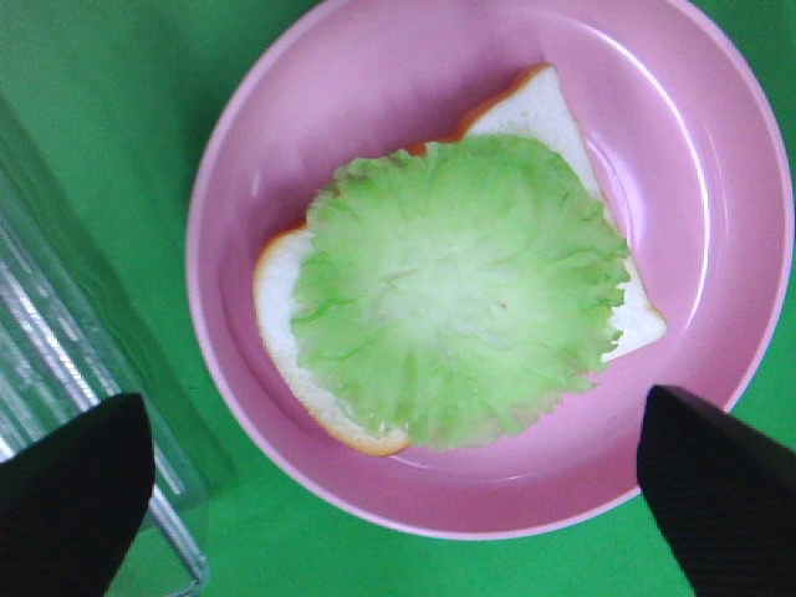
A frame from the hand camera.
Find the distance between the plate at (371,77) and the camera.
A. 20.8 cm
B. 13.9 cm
A
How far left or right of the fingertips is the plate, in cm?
0.6 cm left
